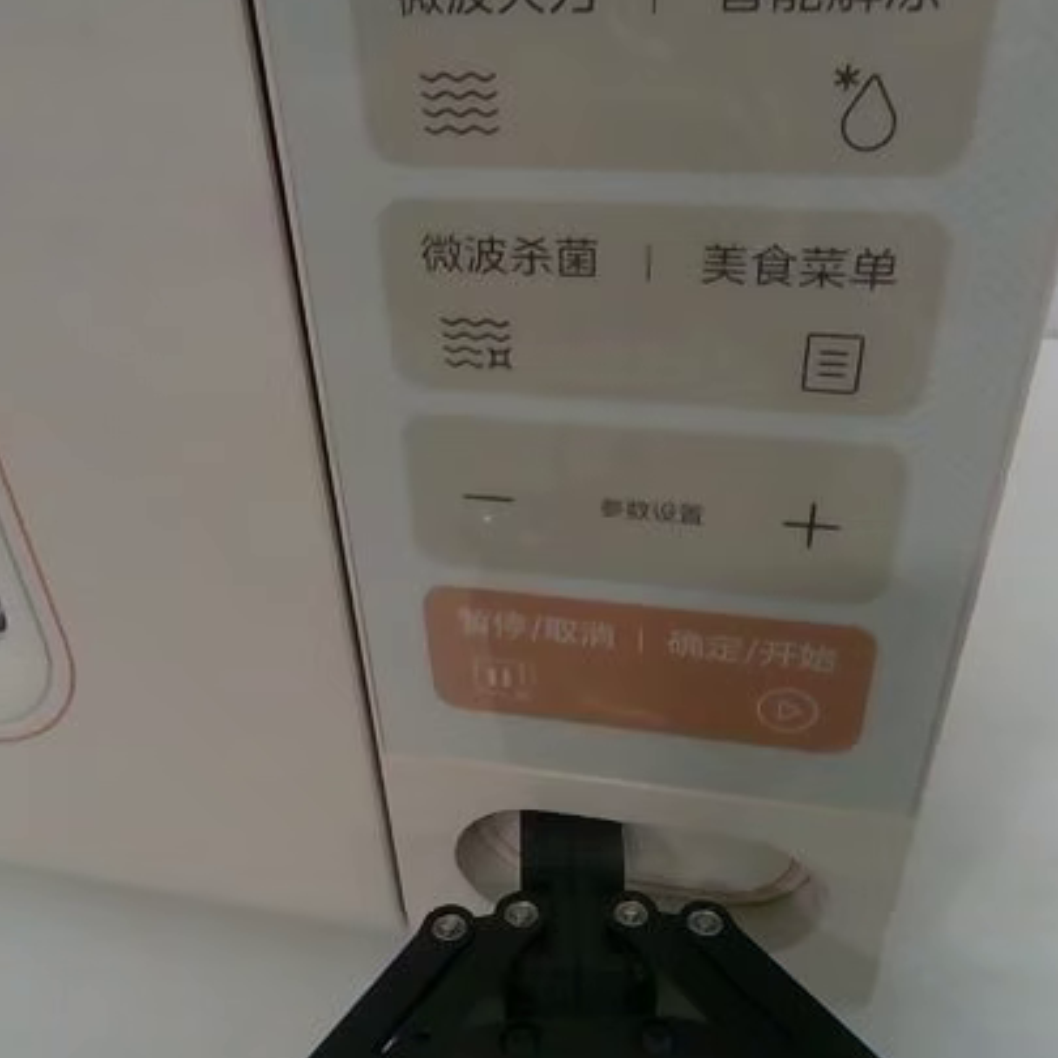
Q: the depth at the orange key at (633, 670)?
(1) 9.8 inches (2) 3.1 inches (3) 5.5 inches
A: (3)
Q: Find the distance between the orange key at (633, 670) and the oval button at (756, 863).
(1) 1.7 inches (2) 0.4 inches (3) 1.1 inches (4) 0.7 inches
A: (1)
Q: Need depth of the oval button at (756, 863) from the camera.
(1) 13.5 inches (2) 2.8 inches (3) 6.2 inches
A: (3)
Q: Compute the real length of the orange key at (633, 670).
(1) 3.7 inches (2) 5.9 inches (3) 2.3 inches
A: (3)
